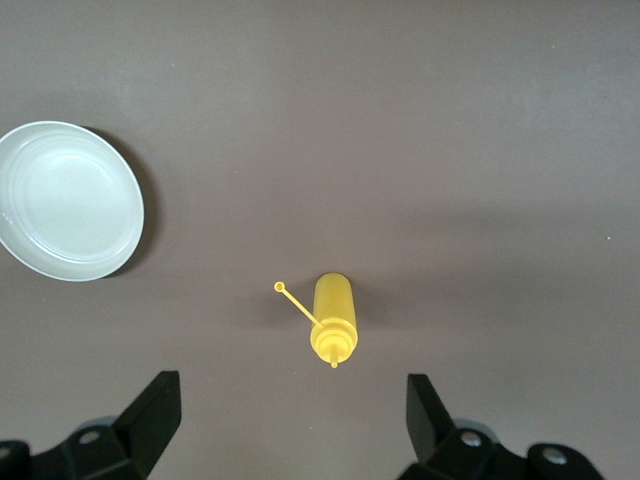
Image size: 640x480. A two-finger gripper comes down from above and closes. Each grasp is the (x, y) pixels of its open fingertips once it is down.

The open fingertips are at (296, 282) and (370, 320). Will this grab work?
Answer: No

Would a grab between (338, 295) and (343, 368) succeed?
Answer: Yes

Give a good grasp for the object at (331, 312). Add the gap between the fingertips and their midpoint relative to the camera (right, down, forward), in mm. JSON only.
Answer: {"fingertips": [[295, 324], [364, 351]], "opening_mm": 77, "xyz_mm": [8, 98, 395]}

